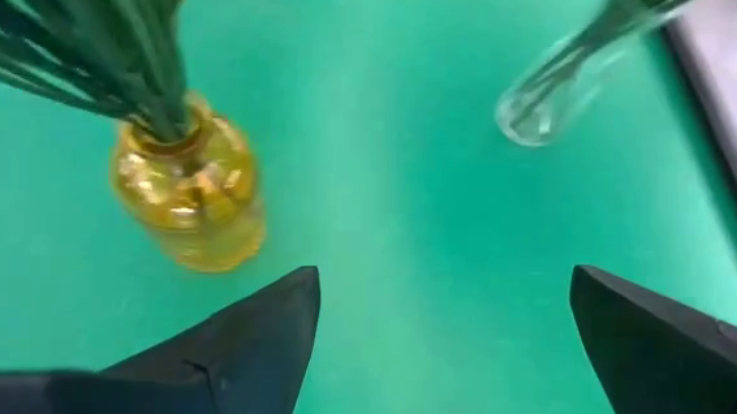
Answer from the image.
### what in-plane offset gets the end effector aligned with the vase located at (184, 181) in the wrist cam view
(Unit: centimetres)
Just 10.2cm to the left and 0.9cm up.

### Compute the distance along the gripper's forward axis from the finger tips to the vase located at (184, 181). (Unit: centimetres)
7.1cm.

